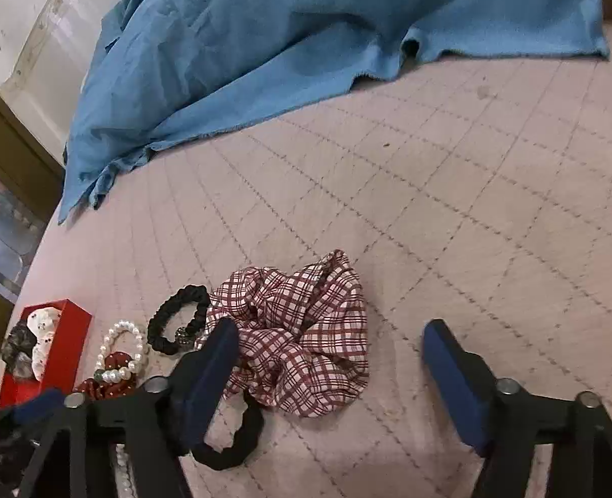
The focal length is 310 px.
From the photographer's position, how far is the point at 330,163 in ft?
0.714

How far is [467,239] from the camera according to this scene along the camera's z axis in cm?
13.7

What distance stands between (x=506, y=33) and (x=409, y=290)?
0.936 ft

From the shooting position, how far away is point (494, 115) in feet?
0.554

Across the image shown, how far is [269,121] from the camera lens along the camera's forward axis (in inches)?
12.12

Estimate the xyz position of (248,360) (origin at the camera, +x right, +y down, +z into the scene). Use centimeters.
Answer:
(-2.5, 4.7, 12.4)

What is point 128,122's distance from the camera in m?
0.421

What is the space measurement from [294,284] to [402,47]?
25.0 centimetres

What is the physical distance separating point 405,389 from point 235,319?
3.27 inches

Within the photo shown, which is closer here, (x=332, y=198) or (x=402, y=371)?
(x=402, y=371)

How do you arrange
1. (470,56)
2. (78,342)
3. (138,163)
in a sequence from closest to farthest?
(470,56)
(78,342)
(138,163)

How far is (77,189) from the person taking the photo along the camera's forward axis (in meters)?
0.535

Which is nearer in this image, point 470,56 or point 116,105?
point 470,56

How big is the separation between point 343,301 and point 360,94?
0.212 m

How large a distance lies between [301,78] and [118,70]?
14.05 inches

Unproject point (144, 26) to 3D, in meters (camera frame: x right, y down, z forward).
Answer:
(-0.280, -0.364, 0.367)

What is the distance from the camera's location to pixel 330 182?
20.6 centimetres

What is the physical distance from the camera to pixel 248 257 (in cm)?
20.4

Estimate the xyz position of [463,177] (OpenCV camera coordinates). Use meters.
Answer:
(0.089, -0.040, 0.157)

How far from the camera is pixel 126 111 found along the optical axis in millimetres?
404

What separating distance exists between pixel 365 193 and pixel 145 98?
395 millimetres

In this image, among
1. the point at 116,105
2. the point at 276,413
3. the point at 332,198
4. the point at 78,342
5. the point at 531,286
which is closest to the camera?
the point at 531,286
